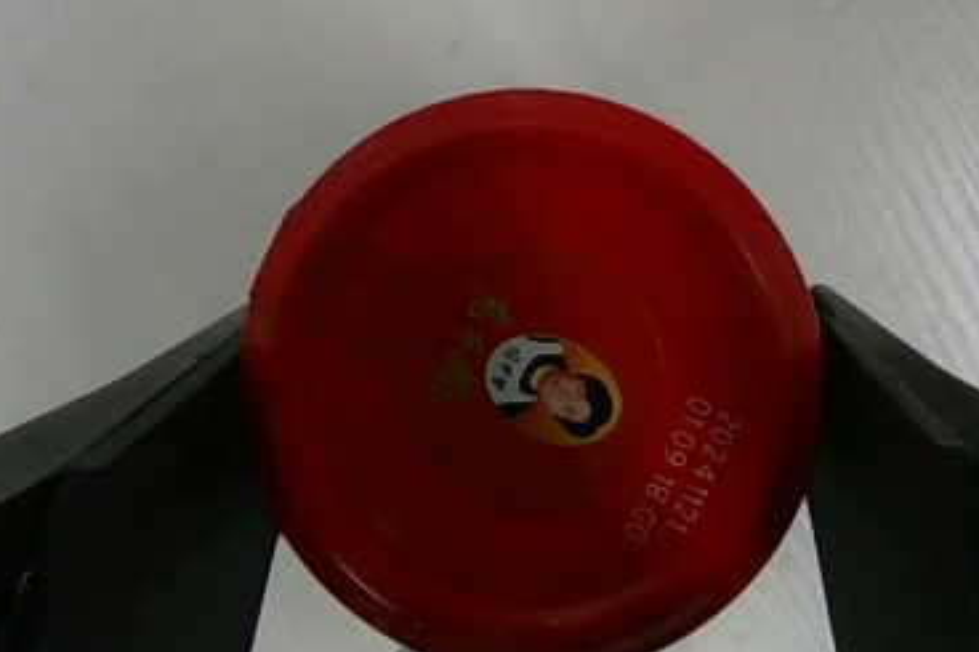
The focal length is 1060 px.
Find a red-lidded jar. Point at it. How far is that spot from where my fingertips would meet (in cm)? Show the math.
Where the fingertips would meet: at (548, 311), depth ≈ 14.9 cm
Red-lidded jar: at (536, 347), depth ≈ 11.3 cm
Forward = object depth - fingertip depth = 11.3 - 14.9 = -3.6 cm
Right of the fingertips ≈ 0.0 cm
Down from the fingertips ≈ -0.1 cm
Total distance = √(forward² + right² + down²) = √((-3.6)² + 0.0² + (-0.1)²) = 3.6 cm
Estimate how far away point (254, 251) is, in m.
0.26
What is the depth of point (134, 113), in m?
0.26
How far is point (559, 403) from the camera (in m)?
0.11
